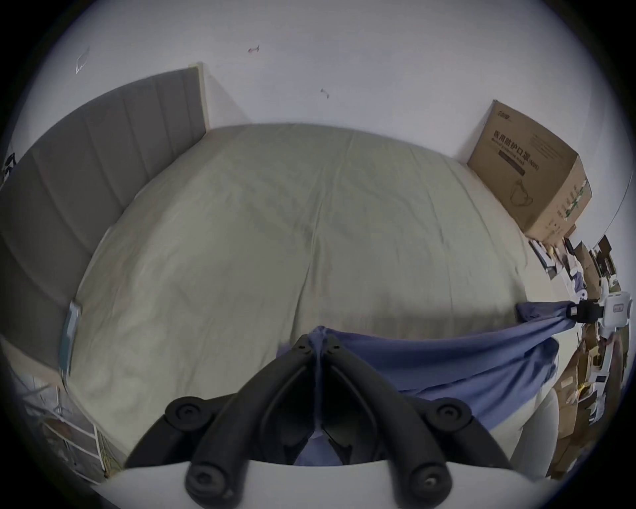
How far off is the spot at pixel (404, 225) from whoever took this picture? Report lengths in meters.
Looks like 0.370 meters.
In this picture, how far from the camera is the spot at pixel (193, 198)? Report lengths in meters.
I'd estimate 0.364 meters.
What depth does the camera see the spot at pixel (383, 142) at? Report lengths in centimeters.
It's 71.2 centimeters away.
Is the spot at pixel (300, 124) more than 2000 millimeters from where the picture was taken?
no
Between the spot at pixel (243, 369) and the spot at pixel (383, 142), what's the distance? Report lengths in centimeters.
90.9 centimeters
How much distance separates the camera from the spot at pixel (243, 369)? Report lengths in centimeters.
I'd say 18.5 centimeters.
